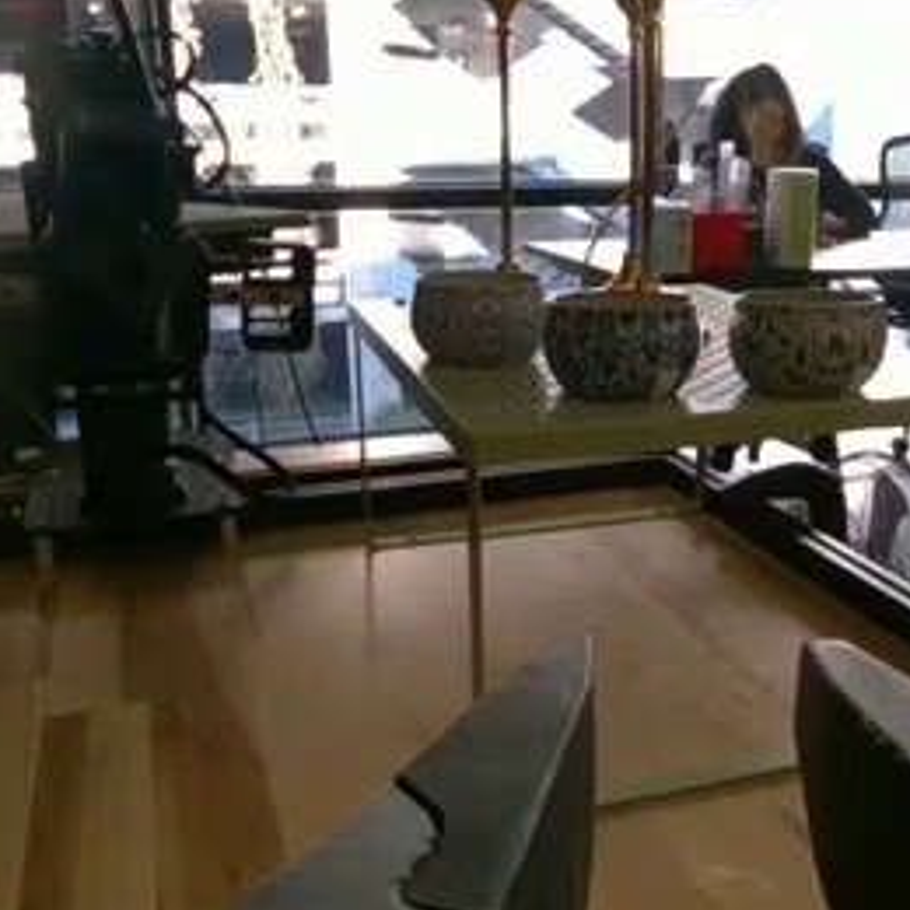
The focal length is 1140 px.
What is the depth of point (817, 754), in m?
0.10
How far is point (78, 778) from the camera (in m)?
0.46
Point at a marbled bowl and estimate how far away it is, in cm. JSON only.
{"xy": [806, 341], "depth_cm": 42.7}
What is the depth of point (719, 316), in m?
0.62
